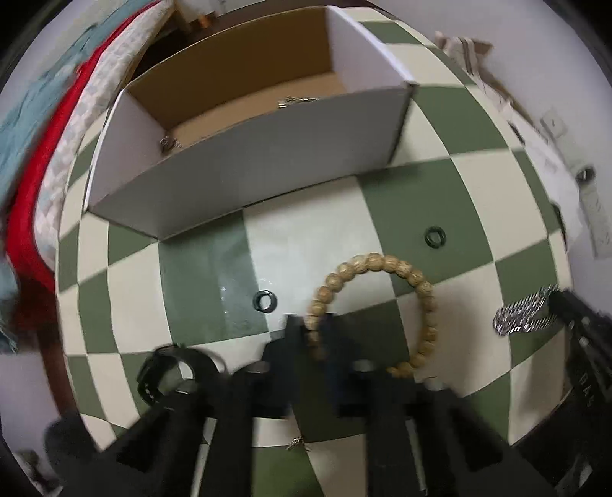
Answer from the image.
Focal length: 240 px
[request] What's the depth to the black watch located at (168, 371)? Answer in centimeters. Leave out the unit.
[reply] 13.6
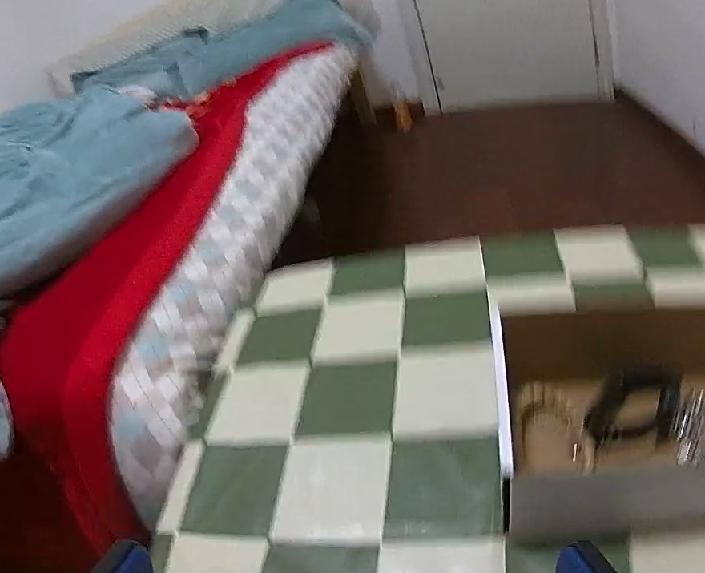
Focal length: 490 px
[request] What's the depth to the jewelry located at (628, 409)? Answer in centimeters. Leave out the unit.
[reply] 29.0
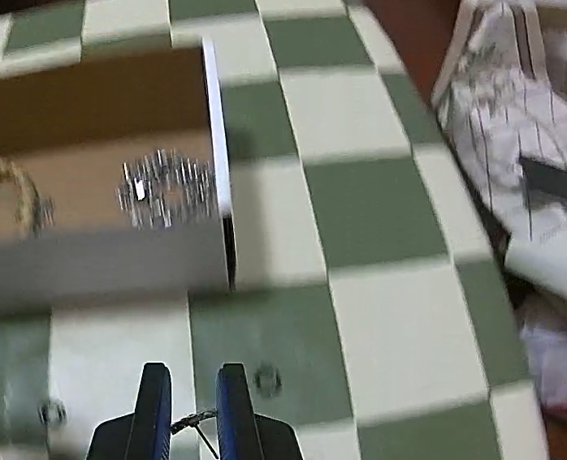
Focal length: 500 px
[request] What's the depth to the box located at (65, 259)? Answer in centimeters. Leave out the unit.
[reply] 21.4
